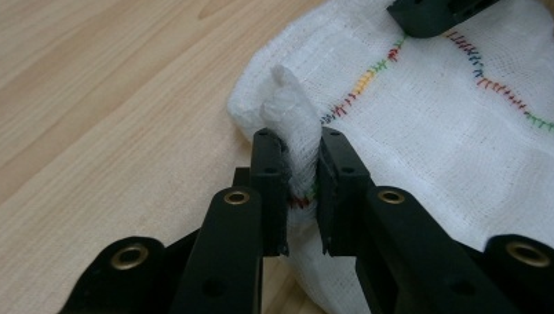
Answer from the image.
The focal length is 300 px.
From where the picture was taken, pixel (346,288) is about 86 mm away.
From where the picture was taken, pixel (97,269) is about 54 mm away.
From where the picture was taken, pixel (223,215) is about 66 mm away.
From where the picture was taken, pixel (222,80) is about 132 mm away.
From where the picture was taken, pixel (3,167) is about 115 mm away.
